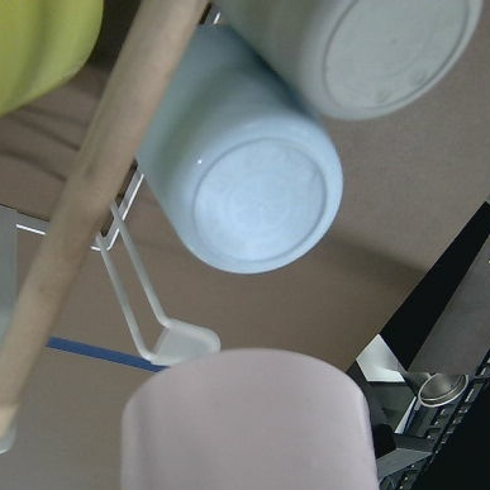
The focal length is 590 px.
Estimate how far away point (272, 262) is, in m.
0.20
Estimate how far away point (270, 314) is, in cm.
43.2
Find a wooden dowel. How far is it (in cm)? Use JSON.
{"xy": [163, 25], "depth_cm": 13.3}
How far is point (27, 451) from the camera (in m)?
0.46
